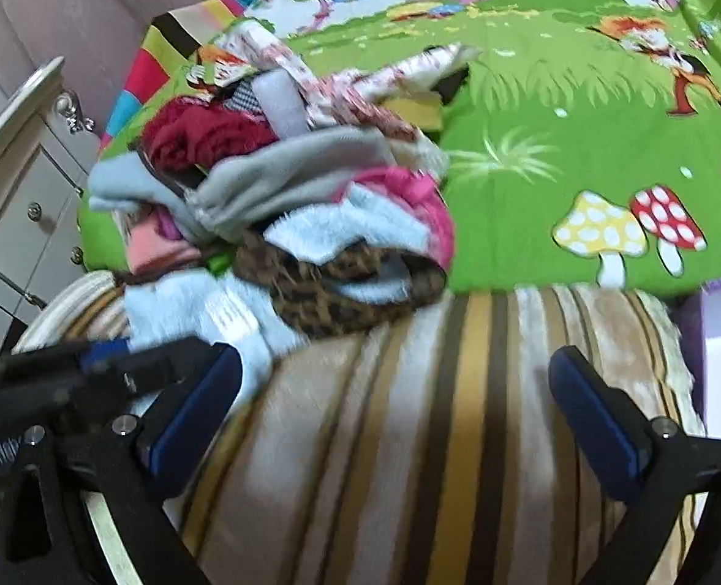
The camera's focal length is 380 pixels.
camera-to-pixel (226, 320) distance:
6 in
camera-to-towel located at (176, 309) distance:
6 in
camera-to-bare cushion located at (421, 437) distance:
5 in
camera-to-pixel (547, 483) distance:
4 in
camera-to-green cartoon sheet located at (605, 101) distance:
10 in
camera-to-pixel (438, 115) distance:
10 in
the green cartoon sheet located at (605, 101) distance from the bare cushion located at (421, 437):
13 in
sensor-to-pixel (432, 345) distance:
6 in
